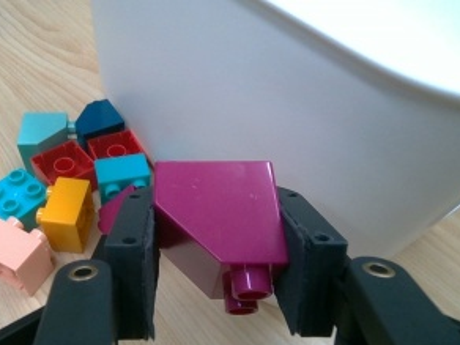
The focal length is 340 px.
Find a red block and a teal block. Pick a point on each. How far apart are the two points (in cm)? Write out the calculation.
Red block: at (117, 145), depth ≈ 23.5 cm
Teal block: at (44, 128), depth ≈ 22.5 cm
Gap in the image plane ≈ 4.7 cm
Depth gap = 23.5 - 22.5 = 1.0 cm
Distance = √(gap in the image plane² + depth gap²) = √(4.7² + 1.0²) = 4.8 cm
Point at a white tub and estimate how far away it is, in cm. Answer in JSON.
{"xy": [359, 93], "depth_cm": 8.7}
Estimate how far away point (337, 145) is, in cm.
10.1
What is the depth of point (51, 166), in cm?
22.7
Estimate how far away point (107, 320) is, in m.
0.055
